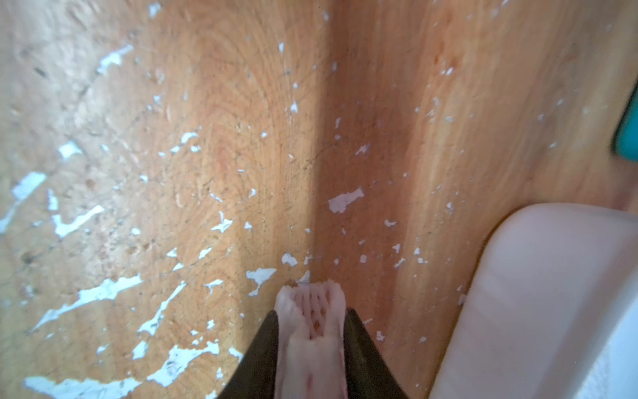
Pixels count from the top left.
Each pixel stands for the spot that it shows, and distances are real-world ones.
how far between the spot at pixel (132, 60) and the spot at pixel (191, 314) Answer: 0.098 meters
Using depth, how far is the spot at pixel (398, 348) from the spot at pixel (397, 152)? Answer: 0.142 meters
please estimate depth for the spot at pixel (132, 60) Answer: 0.072 meters
what is distance of the spot at pixel (270, 319) to the camera Answer: 0.087 meters
What's the camera's distance to the spot at pixel (191, 314)? Answer: 0.104 meters
Could you check which is nearer to the camera, the spot at pixel (133, 347) or the spot at pixel (398, 348)? Answer: the spot at pixel (133, 347)
Is the spot at pixel (533, 289) less than 0.07 meters out from the lens? Write 1 for yes and 0 for no. Answer: 0
